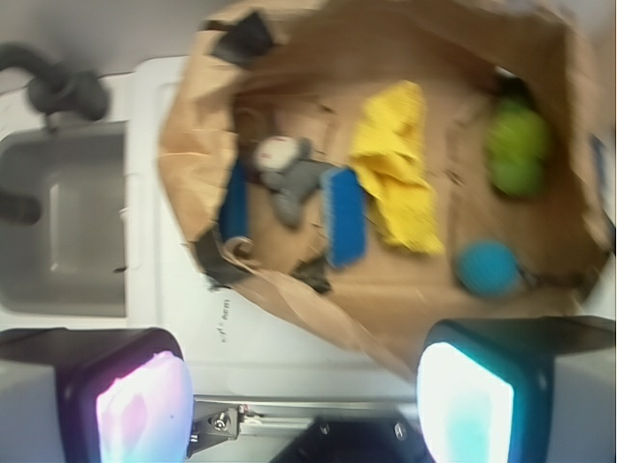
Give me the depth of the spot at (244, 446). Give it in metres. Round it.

The camera is 0.27 metres from the spot at (244, 446).

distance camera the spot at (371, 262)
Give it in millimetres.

Its depth is about 259 millimetres.

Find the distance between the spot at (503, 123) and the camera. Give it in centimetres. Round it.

Estimated at 23 centimetres.

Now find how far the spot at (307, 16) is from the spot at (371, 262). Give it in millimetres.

Somewhere around 178 millimetres.

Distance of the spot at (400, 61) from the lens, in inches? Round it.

Roughly 10 inches from the viewpoint.

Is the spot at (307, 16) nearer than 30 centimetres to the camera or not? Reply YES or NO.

YES.

